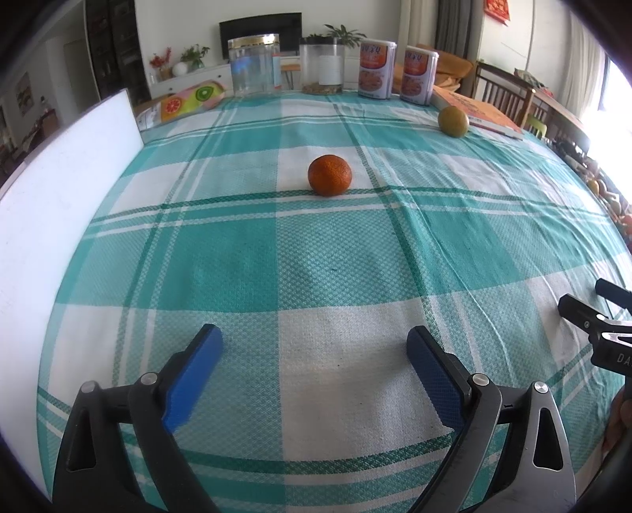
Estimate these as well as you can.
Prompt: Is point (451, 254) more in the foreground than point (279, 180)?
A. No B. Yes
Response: B. Yes

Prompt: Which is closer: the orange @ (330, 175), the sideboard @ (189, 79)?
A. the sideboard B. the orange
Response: B. the orange

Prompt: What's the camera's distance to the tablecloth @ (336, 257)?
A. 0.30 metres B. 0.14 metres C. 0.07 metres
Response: B. 0.14 metres

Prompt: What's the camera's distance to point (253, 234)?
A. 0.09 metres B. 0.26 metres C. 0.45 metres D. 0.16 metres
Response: D. 0.16 metres

